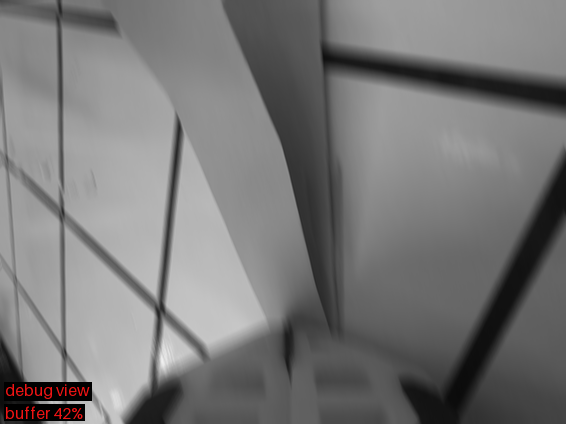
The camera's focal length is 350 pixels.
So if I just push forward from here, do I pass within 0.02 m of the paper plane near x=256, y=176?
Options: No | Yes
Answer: No
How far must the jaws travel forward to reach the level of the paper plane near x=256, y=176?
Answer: 0.016 m
